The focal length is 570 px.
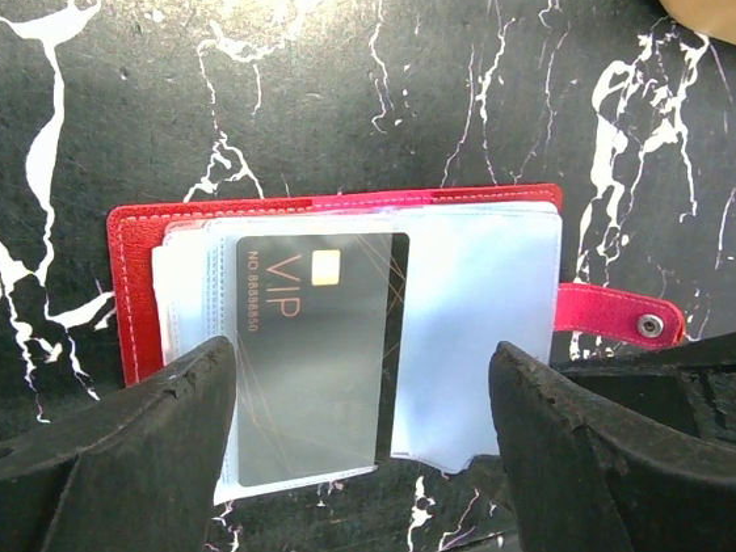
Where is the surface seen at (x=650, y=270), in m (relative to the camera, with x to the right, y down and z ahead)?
(0.129, -0.002, 0.258)

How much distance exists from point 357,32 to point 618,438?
13.5 centimetres

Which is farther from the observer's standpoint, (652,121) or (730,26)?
(652,121)

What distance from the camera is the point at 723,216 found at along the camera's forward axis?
269 millimetres

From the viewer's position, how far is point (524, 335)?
0.207m

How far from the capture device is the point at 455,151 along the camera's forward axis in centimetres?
19.5

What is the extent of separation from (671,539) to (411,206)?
0.458ft

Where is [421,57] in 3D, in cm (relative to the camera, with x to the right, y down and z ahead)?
(1.7, -6.9, 17.9)

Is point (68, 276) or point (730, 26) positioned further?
point (730, 26)

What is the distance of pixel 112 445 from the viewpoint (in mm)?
79

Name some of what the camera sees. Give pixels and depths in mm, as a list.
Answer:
- gold tray (730,21): 196 mm

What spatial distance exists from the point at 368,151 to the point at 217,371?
0.285 ft

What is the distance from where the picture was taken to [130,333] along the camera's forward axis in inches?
6.45

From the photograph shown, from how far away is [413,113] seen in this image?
0.603ft

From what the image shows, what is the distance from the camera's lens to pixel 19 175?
14.3cm

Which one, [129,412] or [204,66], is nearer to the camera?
[129,412]

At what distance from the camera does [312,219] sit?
171 millimetres

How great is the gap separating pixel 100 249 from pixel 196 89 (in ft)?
0.168
